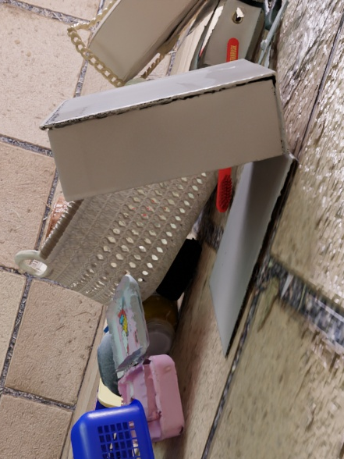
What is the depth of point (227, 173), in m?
0.728
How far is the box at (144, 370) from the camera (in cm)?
71.1
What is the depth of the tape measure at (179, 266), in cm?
79.7
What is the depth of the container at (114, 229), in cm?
80.2
